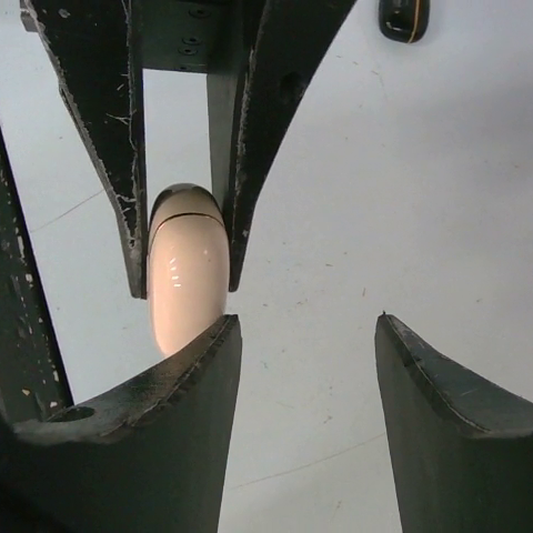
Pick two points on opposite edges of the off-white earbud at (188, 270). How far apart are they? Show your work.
Actual span ~ 2.2 cm
Endpoints: (148, 270), (228, 270)
Span in pixels = 228 - 148 = 80 px
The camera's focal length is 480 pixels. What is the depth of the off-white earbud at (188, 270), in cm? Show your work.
Distance = focal length * actual span / span in pixels = 480 * 2.2 / 80 = 13.2 cm
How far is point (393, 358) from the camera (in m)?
0.114
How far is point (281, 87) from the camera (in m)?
0.122
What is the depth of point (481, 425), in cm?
6.4
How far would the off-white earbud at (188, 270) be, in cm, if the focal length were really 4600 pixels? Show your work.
Distance = focal length * actual span / span in pixels = 4600 * 2.2 / 80 = 126.5 cm
